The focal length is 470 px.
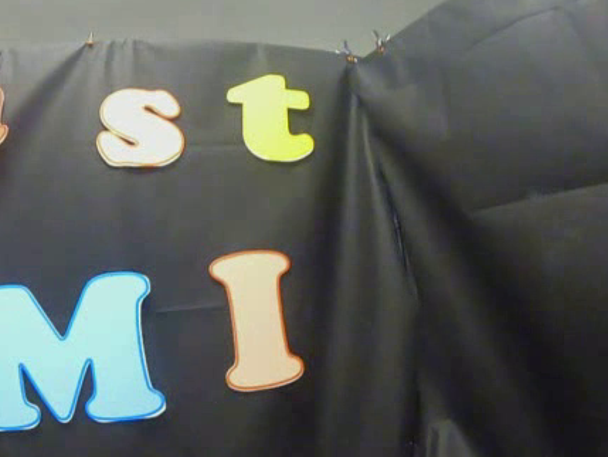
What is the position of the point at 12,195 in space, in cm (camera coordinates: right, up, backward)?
(-56.9, 10.9, -77.4)

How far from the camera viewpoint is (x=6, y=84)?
85.7cm

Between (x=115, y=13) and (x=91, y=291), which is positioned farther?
(x=115, y=13)

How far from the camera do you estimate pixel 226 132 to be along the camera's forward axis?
103.4 centimetres

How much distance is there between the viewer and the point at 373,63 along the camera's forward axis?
1.249 m

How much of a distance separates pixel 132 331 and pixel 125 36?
93.0 centimetres

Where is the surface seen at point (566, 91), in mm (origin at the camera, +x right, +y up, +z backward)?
(471, 310, -689)

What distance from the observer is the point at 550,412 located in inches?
24.12

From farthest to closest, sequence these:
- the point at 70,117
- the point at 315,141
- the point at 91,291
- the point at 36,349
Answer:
the point at 315,141, the point at 70,117, the point at 91,291, the point at 36,349

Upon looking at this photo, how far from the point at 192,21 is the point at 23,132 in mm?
647

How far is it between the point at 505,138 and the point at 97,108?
85.0 centimetres

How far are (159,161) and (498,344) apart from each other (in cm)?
79.1

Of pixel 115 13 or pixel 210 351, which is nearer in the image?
pixel 210 351

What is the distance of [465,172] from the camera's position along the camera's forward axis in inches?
34.77

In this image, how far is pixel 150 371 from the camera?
2.492 feet

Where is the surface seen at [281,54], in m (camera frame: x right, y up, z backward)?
(-0.048, 0.578, -1.229)

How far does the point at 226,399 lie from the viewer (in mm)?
792

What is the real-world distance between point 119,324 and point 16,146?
49.3 centimetres

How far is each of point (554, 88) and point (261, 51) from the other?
2.597ft

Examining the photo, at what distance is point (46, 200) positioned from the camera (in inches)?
31.51

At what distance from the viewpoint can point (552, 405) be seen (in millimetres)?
615

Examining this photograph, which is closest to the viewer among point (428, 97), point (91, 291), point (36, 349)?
point (36, 349)

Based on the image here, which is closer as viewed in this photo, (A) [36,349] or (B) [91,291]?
(A) [36,349]
